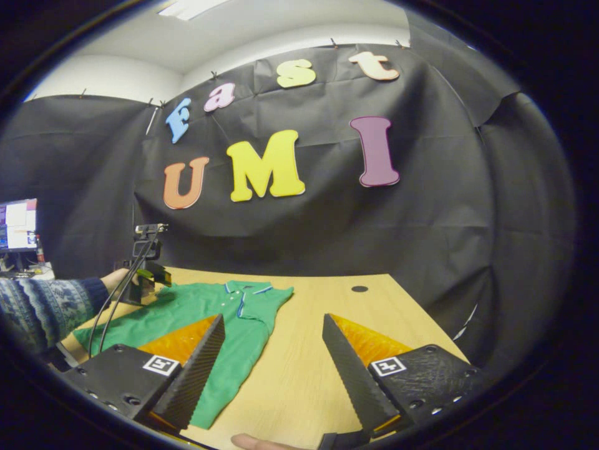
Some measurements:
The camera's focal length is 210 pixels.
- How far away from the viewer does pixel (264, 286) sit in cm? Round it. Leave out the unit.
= 64
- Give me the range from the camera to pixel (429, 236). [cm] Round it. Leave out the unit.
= 62
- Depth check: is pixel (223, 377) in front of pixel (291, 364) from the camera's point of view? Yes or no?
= Yes
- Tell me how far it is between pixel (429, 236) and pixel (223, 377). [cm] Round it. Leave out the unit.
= 76
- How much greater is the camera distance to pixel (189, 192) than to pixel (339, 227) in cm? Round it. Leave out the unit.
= 15
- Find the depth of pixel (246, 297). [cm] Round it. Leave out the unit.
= 54
